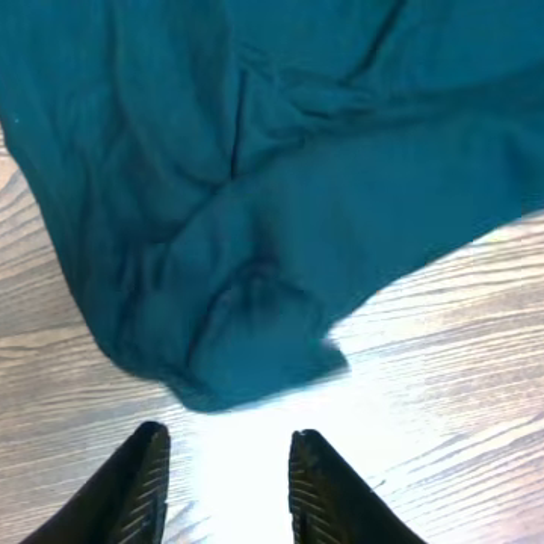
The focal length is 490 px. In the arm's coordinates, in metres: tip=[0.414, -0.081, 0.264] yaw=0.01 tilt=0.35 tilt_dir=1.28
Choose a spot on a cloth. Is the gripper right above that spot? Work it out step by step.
Cloth: at (272, 145)
Where the gripper would land: (190, 275)
Error right in the image: about 0.058 m
Error up in the image: about 0.093 m
Image right, in the arm's axes = (cos(yaw), sin(yaw)) = (cos(0.01), sin(0.01)) = (1.000, 0.010)
Image up, in the arm's axes = (-sin(yaw), cos(yaw)) = (-0.010, 1.000)
Move = error right * image right + error up * image up = 0.058 * (1.000, 0.010) + 0.093 * (-0.010, 1.000) = (0.057, 0.094) m
Target = tip + move = (0.414, -0.081) + (0.057, 0.094) = (0.471, 0.013) m
Distance to move = sqrt(0.057^2 + 0.094^2) = 0.110 m
Lined up (within 0.02 m)? 0.110 >= 0.02, so no
